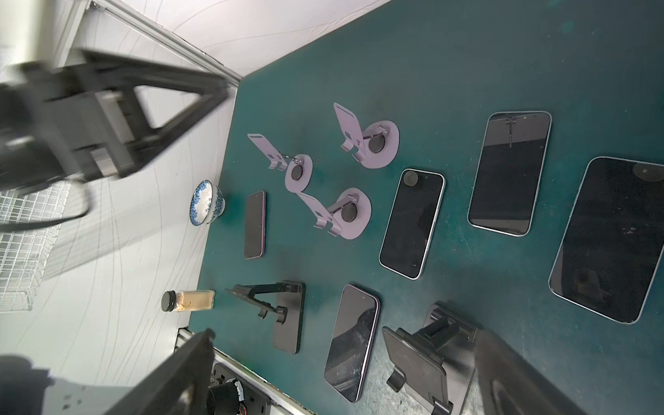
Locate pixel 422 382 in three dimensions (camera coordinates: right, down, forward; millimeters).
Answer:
(94, 167, 289)

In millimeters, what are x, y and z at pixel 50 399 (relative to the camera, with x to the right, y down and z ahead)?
(-312, 198, 328)

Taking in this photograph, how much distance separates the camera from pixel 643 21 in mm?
289

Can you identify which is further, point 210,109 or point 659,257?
point 659,257

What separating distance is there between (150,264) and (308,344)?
1.691 feet

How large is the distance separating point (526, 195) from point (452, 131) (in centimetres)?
13.3

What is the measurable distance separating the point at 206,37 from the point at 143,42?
155mm

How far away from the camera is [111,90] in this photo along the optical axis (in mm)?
173

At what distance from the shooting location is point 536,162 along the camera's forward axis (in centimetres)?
33.0

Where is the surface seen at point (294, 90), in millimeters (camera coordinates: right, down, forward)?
(-93, -282, 696)

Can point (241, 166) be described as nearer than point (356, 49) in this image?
No

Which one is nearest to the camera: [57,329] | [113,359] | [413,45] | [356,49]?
[413,45]

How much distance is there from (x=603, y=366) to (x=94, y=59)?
0.480 meters

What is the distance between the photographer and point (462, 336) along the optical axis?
34.4cm

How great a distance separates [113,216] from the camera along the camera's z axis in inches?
27.35

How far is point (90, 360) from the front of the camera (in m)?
0.679

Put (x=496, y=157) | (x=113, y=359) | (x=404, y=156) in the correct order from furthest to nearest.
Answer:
(x=113, y=359) → (x=404, y=156) → (x=496, y=157)

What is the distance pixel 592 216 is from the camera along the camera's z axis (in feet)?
0.944

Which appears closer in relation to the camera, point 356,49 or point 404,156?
point 404,156

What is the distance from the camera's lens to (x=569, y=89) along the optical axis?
12.71 inches

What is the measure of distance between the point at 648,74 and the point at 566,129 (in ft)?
0.282

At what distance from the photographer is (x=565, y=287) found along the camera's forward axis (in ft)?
0.961

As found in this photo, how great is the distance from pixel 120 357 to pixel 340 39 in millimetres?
903
